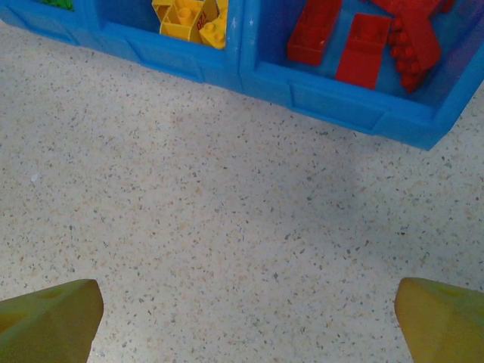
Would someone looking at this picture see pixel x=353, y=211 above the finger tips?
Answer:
Yes.
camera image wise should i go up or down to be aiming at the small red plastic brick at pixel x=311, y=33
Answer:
Up.
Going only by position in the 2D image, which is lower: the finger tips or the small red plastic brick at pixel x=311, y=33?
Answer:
The finger tips.
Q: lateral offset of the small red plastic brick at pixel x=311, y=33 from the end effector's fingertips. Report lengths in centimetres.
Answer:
Right 5.9 cm.
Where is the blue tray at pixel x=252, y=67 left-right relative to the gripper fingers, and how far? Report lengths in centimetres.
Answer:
Right 0.5 cm.
